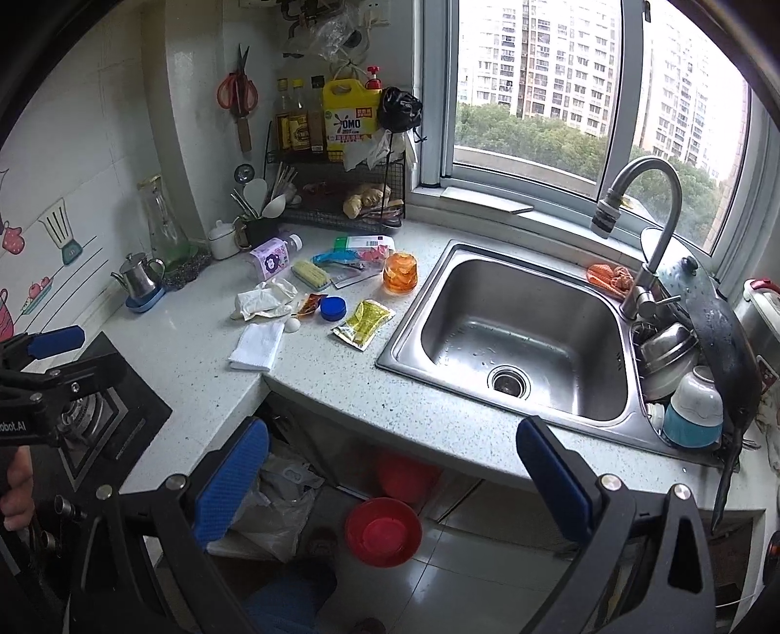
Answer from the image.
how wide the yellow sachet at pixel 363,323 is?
5.1 cm
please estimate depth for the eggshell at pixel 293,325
46.8 cm
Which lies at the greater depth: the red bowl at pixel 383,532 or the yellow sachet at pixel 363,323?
the red bowl
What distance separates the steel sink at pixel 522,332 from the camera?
70.8 cm
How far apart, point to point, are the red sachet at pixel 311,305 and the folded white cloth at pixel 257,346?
11.7 cm
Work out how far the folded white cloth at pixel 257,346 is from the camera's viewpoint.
43.8 cm
